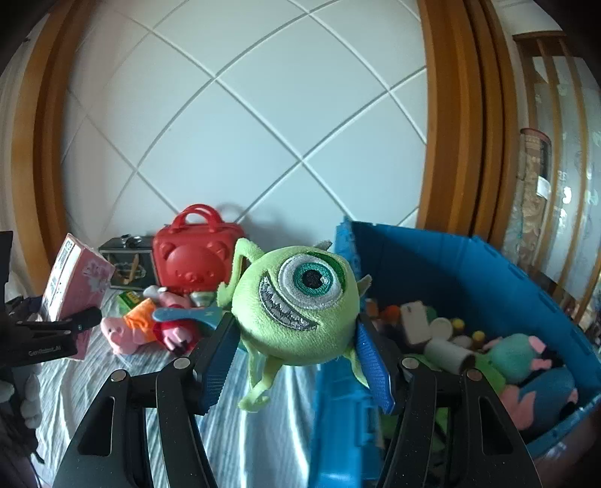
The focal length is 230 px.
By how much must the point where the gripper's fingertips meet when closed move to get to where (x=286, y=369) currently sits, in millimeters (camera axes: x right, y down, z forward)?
(-21, 220, 355)

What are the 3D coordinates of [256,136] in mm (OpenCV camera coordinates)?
(-119, -367, 633)

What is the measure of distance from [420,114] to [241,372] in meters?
0.983

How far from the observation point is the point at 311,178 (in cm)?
70.6

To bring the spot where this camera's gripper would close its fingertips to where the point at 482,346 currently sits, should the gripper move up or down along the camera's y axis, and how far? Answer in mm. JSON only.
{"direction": "down", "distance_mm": 140}

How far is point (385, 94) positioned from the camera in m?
0.602

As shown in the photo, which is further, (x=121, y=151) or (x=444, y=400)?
(x=121, y=151)

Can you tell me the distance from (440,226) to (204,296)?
0.804 meters

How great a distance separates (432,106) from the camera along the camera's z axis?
55.4cm

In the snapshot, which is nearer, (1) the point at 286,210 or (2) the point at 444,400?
(2) the point at 444,400

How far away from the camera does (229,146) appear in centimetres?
63.5

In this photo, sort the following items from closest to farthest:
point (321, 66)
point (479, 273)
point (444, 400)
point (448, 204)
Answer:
1. point (444, 400)
2. point (479, 273)
3. point (321, 66)
4. point (448, 204)

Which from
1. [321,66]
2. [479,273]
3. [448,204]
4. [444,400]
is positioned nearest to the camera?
[444,400]

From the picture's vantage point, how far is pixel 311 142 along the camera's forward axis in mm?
658

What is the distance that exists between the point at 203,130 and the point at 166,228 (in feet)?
1.055

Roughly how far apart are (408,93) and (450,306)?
0.736 metres

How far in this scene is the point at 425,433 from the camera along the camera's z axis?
41mm

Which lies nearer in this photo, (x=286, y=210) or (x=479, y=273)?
(x=479, y=273)

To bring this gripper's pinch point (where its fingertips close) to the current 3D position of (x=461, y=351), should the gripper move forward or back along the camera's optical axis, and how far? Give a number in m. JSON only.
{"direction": "forward", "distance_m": 0.124}

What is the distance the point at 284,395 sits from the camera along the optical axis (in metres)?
0.419

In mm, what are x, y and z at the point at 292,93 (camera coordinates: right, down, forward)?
(-8, -503, 586)

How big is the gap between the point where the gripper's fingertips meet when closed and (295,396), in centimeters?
38.3

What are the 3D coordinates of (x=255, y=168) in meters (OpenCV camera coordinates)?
(-0.125, -0.272, 0.673)

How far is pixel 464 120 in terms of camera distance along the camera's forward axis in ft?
1.764

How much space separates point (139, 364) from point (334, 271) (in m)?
0.578

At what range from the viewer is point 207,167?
2.141ft

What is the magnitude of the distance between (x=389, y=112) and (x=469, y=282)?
60.1 cm
